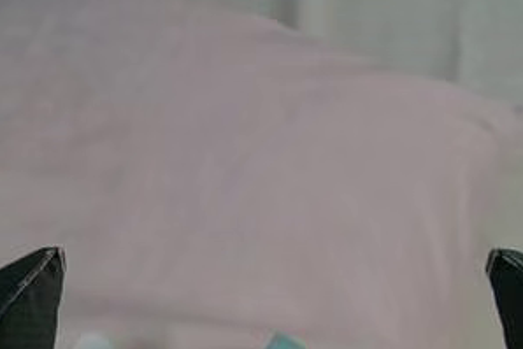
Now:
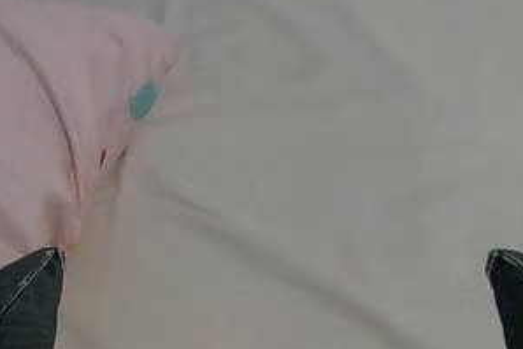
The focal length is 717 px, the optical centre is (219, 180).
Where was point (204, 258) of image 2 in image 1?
out of view
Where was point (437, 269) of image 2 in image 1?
out of view
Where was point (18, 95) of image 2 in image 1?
[397, 161]
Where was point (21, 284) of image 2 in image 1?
on the gripper
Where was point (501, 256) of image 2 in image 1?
on the gripper
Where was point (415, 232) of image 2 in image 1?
out of view
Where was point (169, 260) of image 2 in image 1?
out of view
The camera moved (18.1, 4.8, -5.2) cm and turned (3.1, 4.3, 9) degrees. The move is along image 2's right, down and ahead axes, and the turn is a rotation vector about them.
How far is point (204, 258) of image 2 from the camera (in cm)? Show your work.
Match in image 1: out of view, so can't triangulate
Estimated depth: about 45.6 cm
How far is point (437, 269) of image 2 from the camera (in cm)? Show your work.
Match in image 1: out of view, so can't triangulate
Estimated depth: about 45.0 cm
